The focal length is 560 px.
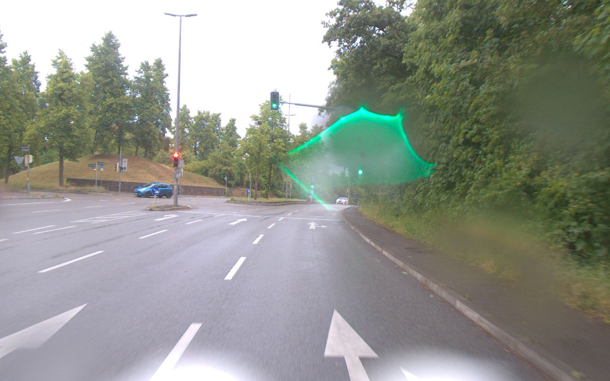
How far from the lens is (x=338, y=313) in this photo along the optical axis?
6.94m

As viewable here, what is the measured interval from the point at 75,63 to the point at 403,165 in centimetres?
4866

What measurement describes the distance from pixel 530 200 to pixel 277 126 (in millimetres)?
51700

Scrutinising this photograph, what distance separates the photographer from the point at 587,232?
8.36 m

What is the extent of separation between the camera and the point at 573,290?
7451 mm

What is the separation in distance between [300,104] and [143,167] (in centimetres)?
4458

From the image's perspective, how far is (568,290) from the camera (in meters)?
7.51

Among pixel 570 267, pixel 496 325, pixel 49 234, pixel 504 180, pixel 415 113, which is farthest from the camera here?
pixel 415 113

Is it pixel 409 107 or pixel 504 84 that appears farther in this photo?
pixel 409 107

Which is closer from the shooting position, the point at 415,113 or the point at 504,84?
the point at 504,84

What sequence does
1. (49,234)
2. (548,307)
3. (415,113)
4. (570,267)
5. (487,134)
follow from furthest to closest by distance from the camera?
(415,113)
(49,234)
(487,134)
(570,267)
(548,307)

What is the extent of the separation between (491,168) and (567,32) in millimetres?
3468

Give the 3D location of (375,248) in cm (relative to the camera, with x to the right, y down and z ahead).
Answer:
(189, 146, 1506)

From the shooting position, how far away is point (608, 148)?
732cm

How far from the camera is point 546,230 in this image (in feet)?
31.4

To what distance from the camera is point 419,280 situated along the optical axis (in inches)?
379

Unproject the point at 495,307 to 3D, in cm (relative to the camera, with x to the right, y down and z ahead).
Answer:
(233, 137, 691)

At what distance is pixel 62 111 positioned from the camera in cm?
5737

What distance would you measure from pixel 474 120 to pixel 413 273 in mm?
4688

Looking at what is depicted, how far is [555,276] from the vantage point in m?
7.86

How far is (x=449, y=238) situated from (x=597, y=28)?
6.48 meters

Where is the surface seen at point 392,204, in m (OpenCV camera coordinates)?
(4.13, 0.63, 26.45)

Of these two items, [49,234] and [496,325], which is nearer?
[496,325]
